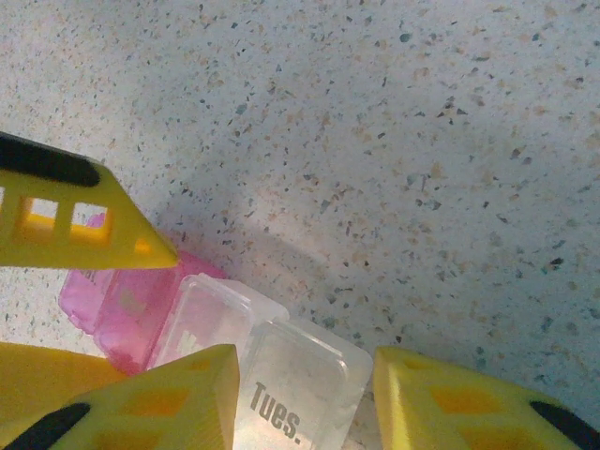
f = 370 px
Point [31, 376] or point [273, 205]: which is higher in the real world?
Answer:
point [31, 376]
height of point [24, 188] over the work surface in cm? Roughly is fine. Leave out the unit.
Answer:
7
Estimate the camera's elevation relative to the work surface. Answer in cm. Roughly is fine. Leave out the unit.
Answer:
10
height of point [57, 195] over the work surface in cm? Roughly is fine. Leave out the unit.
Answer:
6
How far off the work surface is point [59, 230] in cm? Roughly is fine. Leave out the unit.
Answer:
6
